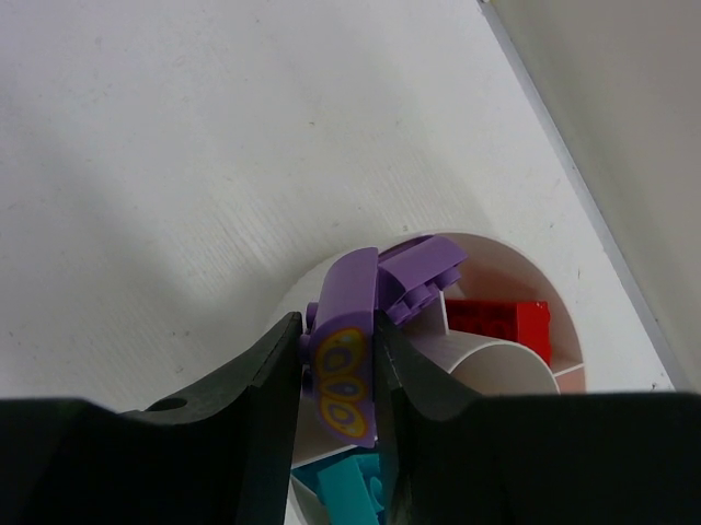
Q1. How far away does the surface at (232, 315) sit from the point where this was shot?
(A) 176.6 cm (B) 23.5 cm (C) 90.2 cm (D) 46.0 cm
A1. B

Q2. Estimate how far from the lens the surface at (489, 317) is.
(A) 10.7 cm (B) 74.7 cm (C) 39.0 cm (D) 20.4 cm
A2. D

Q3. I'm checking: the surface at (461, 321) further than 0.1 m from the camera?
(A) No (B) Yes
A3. B

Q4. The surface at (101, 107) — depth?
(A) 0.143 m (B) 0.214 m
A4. B

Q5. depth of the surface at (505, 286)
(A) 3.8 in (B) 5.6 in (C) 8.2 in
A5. C

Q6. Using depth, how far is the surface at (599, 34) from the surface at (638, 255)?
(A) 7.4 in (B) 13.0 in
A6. A

